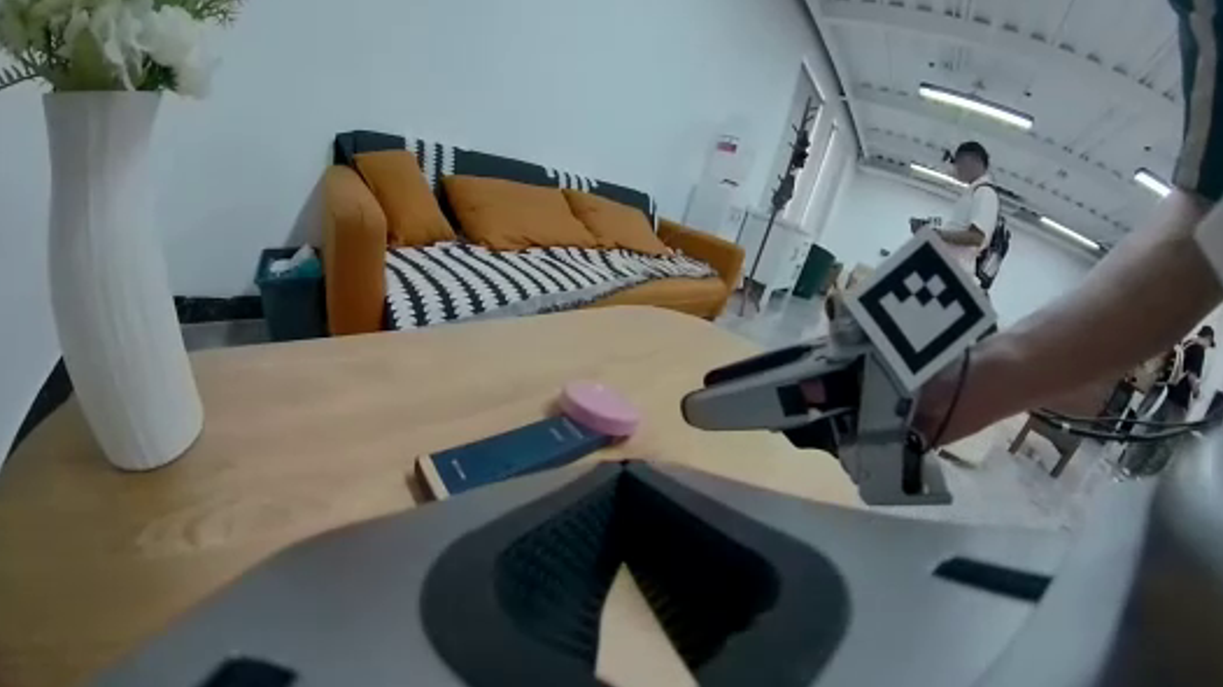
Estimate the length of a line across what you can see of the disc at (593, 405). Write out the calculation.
True size ≈ 7.7 cm
Edge pixels: (562, 389), (637, 428)
Size in the image = √((637 − 562)² + (428 − 389)²) = 85 px
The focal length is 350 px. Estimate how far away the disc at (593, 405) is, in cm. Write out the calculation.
Depth = focal length × true size ÷ size in the image = 350 × 7.7 ÷ 85 = 31.7 cm
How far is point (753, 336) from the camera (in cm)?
220.1
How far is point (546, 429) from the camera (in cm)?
28.2
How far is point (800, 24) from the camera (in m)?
2.485
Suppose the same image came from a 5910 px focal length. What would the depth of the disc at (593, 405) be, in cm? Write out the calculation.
Depth = focal length × true size ÷ size in the image = 5910 × 7.7 ÷ 85 = 535.4 cm
